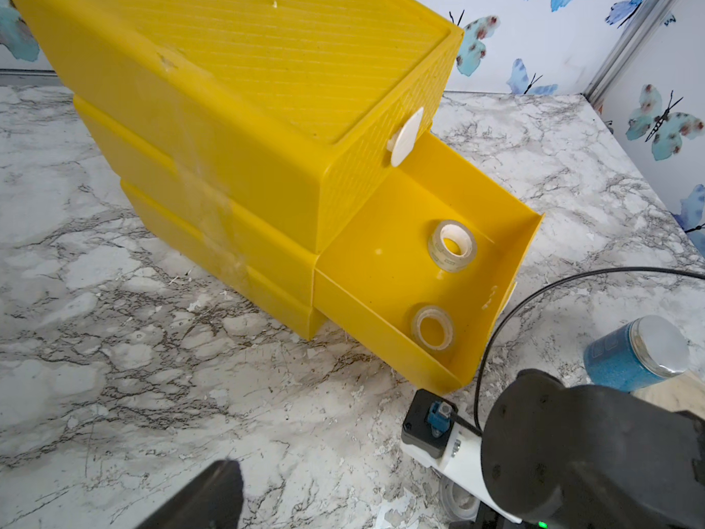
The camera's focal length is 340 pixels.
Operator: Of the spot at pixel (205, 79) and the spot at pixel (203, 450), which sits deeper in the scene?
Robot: the spot at pixel (203, 450)
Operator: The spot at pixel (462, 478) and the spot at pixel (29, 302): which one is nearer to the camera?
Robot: the spot at pixel (462, 478)
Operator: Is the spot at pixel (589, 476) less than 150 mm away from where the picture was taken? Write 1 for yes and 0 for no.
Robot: 1
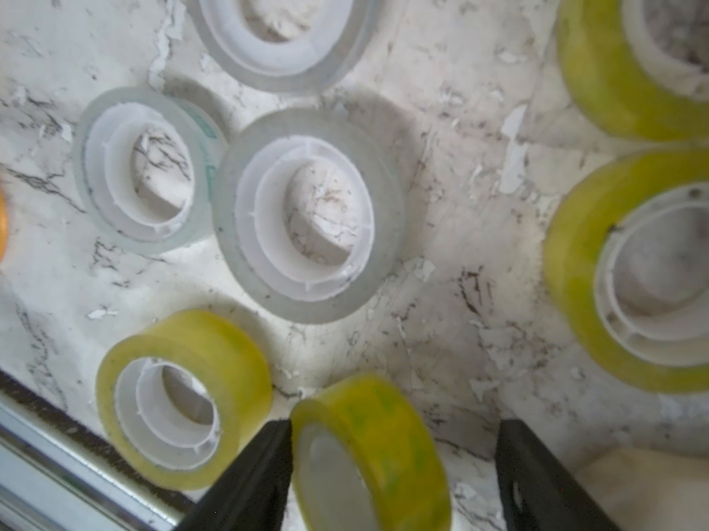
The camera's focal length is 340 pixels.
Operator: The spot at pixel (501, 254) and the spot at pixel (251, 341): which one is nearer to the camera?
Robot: the spot at pixel (501, 254)
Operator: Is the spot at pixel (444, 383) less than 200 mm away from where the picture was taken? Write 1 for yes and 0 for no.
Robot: 1
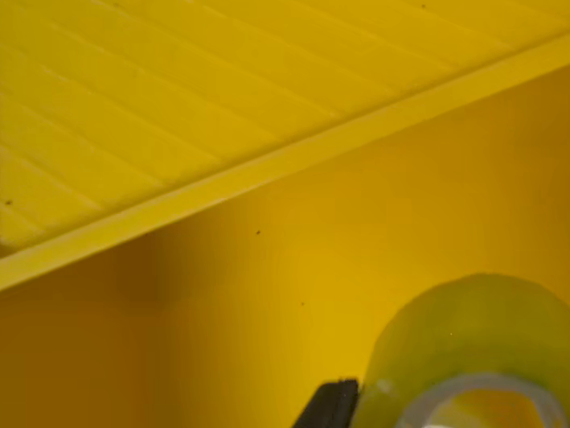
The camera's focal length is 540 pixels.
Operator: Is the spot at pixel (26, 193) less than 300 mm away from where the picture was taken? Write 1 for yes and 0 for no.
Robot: 1
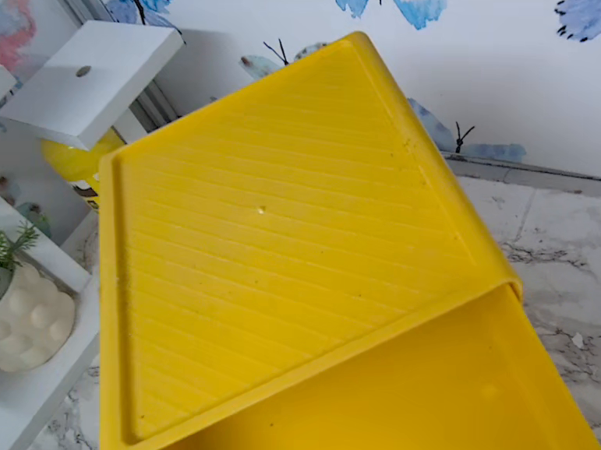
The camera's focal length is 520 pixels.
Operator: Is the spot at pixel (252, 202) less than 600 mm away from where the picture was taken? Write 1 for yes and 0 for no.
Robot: 1
